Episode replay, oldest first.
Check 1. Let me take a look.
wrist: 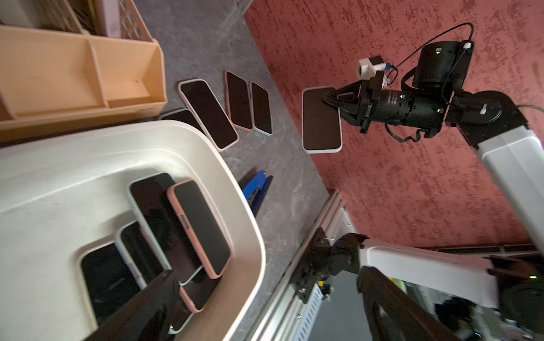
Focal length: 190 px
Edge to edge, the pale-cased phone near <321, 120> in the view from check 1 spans 8 cm.
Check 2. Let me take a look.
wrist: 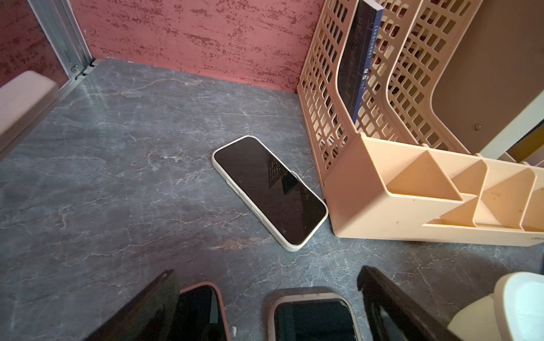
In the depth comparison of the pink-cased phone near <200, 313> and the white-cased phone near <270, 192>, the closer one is the pink-cased phone.
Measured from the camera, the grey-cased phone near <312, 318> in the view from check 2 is 16 cm away.
